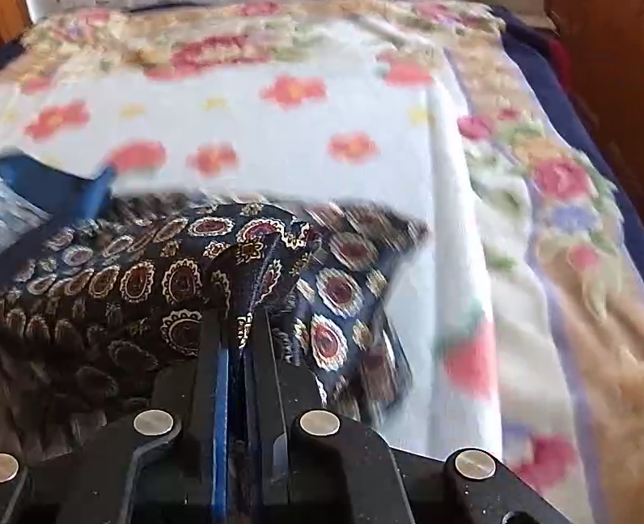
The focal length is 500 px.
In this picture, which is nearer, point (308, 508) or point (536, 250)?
point (308, 508)

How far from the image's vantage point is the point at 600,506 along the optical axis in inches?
12.64

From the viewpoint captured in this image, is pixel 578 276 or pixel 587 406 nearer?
pixel 587 406

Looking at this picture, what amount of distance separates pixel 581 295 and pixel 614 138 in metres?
1.197

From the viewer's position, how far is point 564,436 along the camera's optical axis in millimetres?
370

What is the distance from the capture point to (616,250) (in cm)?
52.9

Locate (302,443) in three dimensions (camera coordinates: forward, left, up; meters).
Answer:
(0.076, 0.002, -0.029)

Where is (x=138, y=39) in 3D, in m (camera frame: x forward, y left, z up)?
(1.157, 0.468, 0.581)

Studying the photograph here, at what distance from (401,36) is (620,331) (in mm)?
878

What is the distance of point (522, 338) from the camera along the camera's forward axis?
44.8 centimetres

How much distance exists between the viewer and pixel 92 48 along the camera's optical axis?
1127 millimetres

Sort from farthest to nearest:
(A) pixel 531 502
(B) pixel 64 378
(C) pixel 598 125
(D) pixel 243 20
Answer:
(C) pixel 598 125 > (D) pixel 243 20 > (B) pixel 64 378 > (A) pixel 531 502

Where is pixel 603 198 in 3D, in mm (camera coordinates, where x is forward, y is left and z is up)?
(617, -395, 75)

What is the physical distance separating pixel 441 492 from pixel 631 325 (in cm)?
48.0

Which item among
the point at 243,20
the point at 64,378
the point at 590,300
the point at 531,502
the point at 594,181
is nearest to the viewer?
the point at 531,502

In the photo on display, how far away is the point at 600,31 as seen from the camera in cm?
137.2

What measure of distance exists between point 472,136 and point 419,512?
2.485 ft

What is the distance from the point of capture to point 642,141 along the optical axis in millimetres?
1217

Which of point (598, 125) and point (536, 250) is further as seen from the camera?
point (598, 125)

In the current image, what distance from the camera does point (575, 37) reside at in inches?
61.61

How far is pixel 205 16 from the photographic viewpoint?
49.31 inches

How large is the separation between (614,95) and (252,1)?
46.53 inches
